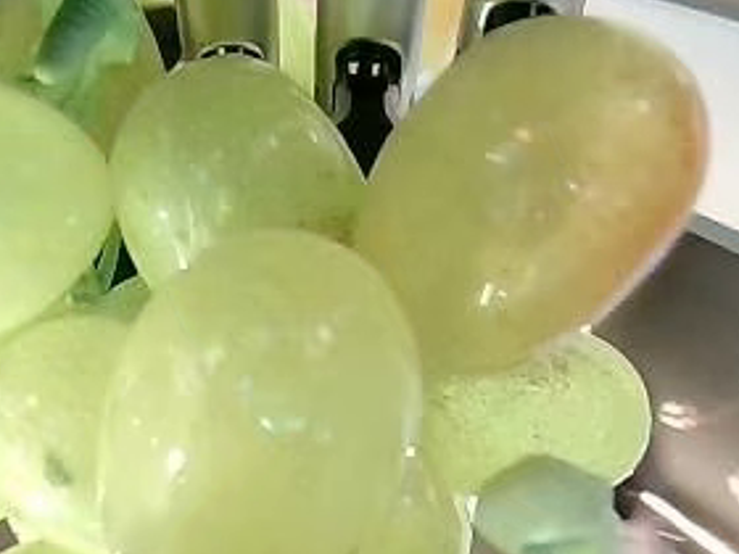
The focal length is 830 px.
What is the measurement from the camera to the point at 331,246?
0.074 meters

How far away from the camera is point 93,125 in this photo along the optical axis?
0.097 metres

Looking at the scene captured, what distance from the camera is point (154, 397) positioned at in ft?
0.231

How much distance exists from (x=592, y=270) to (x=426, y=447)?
24mm

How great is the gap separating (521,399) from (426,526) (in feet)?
0.057

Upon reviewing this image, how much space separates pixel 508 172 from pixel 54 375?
50 mm

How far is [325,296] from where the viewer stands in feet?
0.231

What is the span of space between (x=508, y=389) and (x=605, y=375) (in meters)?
0.012

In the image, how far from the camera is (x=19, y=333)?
0.088 meters

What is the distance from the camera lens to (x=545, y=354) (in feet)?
0.286

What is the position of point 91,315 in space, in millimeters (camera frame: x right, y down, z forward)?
(-31, 4, 89)

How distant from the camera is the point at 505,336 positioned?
82 millimetres

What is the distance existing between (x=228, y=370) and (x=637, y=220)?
0.042m

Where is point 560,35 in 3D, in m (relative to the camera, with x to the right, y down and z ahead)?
(0.019, -0.024, 0.084)

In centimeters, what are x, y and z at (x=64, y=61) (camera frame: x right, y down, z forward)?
(-3.5, -2.5, 9.3)

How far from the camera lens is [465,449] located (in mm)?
86

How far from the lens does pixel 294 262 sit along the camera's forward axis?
0.071m

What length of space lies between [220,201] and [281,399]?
0.082 ft
